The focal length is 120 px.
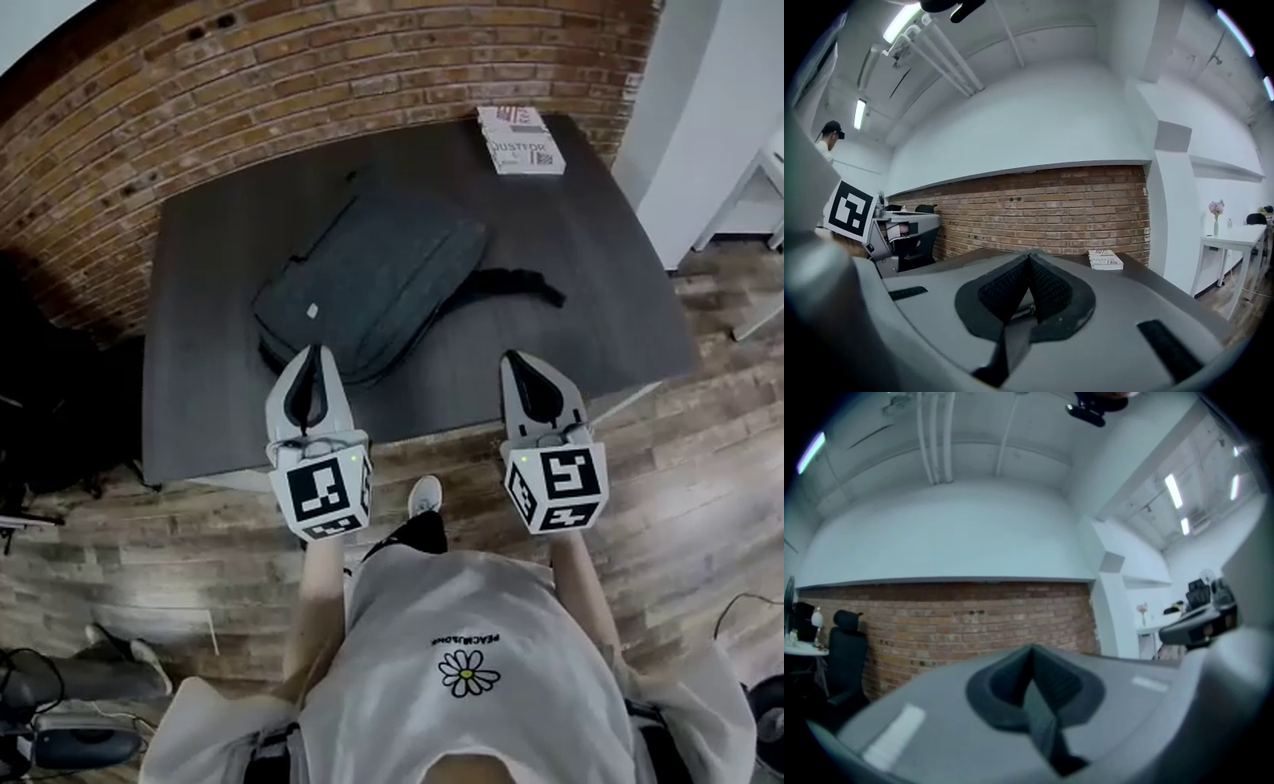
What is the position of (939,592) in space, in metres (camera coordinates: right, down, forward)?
(-0.673, 0.027, 0.724)

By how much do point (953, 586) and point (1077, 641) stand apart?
3.661 feet

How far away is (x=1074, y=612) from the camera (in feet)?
3.334

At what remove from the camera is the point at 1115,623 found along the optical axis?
0.877 metres

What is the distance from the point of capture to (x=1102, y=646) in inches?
37.29

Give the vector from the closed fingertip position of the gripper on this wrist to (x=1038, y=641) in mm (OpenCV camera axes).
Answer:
(59, 349, 719)

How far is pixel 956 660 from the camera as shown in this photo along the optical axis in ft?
2.017

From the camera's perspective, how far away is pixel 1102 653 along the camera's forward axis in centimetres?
93.1

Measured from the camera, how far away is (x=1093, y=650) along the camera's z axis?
937 millimetres

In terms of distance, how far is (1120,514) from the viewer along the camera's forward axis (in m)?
2.037

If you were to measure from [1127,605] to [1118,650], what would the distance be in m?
0.495

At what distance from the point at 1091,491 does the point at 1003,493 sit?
1105mm

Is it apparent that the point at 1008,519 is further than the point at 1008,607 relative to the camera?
Yes

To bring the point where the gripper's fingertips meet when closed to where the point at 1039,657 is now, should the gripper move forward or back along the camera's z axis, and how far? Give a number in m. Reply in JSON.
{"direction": "back", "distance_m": 0.022}

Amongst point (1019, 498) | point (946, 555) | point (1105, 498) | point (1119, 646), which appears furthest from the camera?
point (1019, 498)

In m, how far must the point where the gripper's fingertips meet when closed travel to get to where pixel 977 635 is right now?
0.760

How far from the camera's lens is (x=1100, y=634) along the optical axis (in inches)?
38.95

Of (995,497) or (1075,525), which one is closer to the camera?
(995,497)

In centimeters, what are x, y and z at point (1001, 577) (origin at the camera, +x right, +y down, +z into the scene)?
(-20.2, -7.7, 79.2)

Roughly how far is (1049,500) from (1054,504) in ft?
0.281

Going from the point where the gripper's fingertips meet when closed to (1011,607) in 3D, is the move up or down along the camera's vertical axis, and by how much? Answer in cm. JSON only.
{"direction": "down", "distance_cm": 9.1}

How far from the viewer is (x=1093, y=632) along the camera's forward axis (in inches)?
39.53

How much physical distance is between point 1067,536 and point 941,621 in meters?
1.399

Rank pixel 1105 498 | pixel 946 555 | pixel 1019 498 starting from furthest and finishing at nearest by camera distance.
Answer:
pixel 1019 498 → pixel 1105 498 → pixel 946 555

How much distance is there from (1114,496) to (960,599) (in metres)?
1.766

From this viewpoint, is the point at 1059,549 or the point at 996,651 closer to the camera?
the point at 996,651

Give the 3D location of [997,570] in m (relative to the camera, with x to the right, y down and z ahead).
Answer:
(-0.222, -0.130, 0.782)
